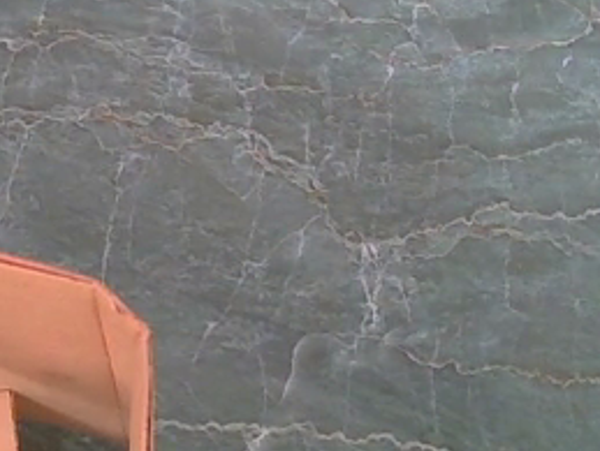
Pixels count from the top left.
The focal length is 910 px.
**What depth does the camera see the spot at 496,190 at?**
20.1 cm

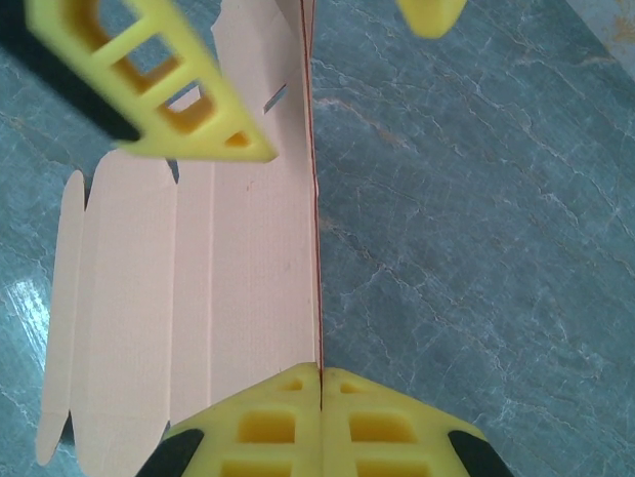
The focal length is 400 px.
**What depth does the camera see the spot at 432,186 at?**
35.0 cm

